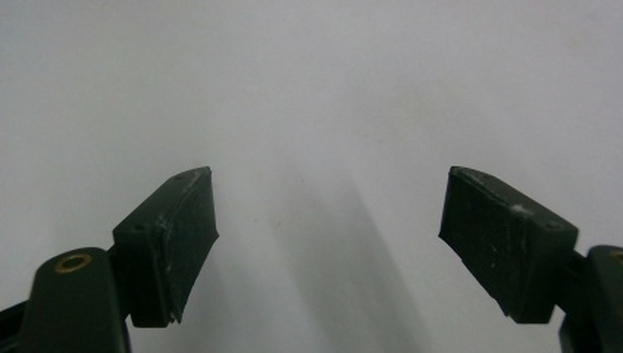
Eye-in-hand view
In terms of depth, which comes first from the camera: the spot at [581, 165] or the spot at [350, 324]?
spot at [350, 324]

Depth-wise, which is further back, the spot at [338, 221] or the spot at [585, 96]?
spot at [585, 96]

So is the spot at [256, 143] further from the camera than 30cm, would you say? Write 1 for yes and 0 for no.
0

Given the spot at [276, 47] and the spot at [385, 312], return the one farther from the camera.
spot at [276, 47]

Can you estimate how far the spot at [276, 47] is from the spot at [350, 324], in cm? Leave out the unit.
14.4

